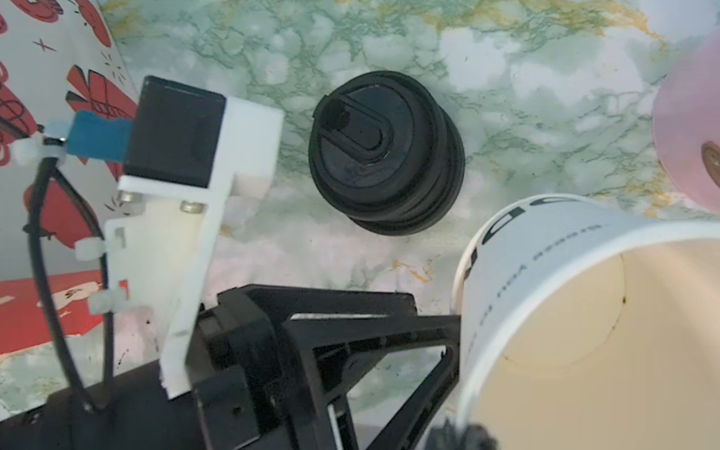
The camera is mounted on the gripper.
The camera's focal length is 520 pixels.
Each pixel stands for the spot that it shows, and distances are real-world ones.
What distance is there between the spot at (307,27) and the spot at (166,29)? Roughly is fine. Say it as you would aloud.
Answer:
eleven centimetres
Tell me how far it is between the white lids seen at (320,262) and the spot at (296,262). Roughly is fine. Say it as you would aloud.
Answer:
not in frame
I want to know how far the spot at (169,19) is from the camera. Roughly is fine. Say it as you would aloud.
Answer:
forty centimetres
